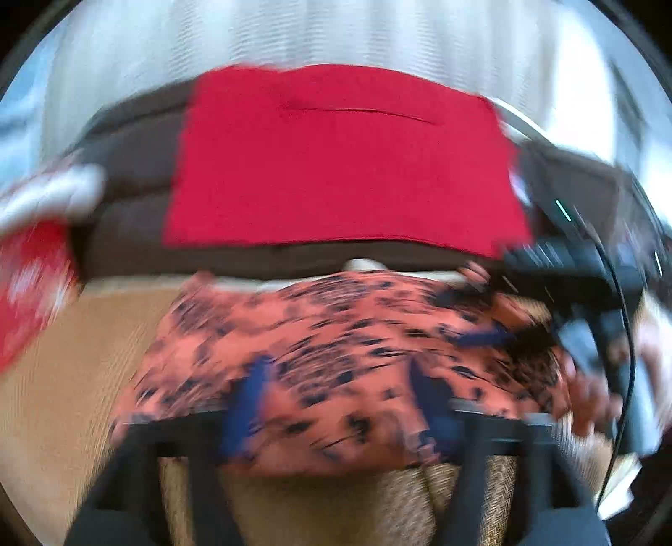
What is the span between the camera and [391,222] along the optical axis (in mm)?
487

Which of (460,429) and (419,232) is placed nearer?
(460,429)

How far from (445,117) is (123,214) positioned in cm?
81.1

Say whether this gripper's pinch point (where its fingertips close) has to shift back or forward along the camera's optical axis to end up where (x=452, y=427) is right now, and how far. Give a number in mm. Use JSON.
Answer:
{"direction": "back", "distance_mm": 60}

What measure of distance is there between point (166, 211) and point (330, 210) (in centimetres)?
36.0

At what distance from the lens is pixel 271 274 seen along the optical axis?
487 millimetres

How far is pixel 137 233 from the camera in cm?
45.0

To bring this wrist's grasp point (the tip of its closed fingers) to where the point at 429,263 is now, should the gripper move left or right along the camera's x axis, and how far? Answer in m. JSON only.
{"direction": "right", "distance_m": 0.191}

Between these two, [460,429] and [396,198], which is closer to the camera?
[460,429]

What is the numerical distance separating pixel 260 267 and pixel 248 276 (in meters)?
0.029

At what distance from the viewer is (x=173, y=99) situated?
443mm

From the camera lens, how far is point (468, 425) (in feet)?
0.227

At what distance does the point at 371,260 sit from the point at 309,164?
229 mm

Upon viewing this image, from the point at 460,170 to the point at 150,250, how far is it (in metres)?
0.711

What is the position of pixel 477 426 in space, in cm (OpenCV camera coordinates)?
(4.7, 4.6, 6.8)

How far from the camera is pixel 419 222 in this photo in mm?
489

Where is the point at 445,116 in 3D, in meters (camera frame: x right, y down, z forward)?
(0.272, -0.421, 0.492)

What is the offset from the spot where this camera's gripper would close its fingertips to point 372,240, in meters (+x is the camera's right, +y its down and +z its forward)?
(0.074, -0.127, 0.364)

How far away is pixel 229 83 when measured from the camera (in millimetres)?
454

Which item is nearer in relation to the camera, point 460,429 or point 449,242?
point 460,429

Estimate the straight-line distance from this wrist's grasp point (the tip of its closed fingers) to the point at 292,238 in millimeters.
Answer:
382

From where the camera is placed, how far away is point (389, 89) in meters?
0.473

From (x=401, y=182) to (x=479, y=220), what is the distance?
0.199 meters

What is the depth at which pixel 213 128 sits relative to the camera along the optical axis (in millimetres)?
461

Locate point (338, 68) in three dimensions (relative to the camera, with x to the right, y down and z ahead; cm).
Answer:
(0.9, -52.8, 45.6)
